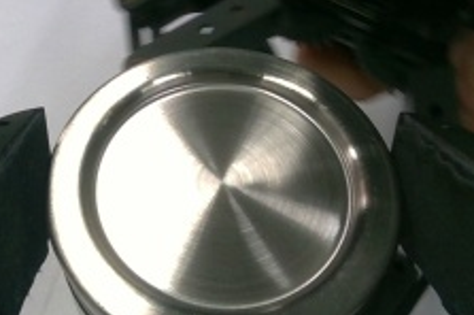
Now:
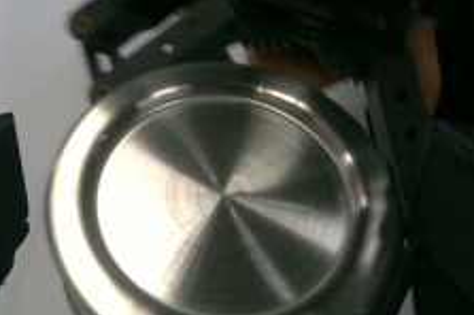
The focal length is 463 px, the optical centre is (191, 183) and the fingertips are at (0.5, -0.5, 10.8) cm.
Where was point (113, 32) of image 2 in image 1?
[160, 8]
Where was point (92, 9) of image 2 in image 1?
out of view
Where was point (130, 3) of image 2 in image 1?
out of view
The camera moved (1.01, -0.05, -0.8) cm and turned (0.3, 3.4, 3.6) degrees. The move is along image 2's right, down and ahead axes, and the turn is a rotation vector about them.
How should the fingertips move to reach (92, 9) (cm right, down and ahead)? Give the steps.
In image 1: out of view, so can't triangulate
Depth ~ 15.0 cm
Right of the camera = (x - centre x) * depth / focal length = (92 - 191) * 15.0 / 463 = -3.2 cm
Down from the camera = (y - centre y) * depth / focal length = (9 - 183) * 15.0 / 463 = -5.6 cm
From the fingertips = (right, down, depth) - fingertips = (-3.2, -5.6, 15.0) - (0.5, -0.5, 10.8) = (-3.7, -5.1, 4.2) cm
Would the fingertips close on that exact spot? no
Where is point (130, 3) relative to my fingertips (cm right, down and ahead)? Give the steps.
In image 1: out of view, so can't triangulate
Depth ~ 14.9 cm
Right of the camera = (x - centre x) * depth / focal length = (130 - 191) * 14.9 / 463 = -2.0 cm
Down from the camera = (y - centre y) * depth / focal length = (3 - 183) * 14.9 / 463 = -5.8 cm
From the fingertips = (right, down, depth) - fingertips = (-2.0, -5.8, 14.9) - (0.5, -0.5, 10.8) = (-2.5, -5.3, 4.1) cm
Would the fingertips close on that exact spot? no
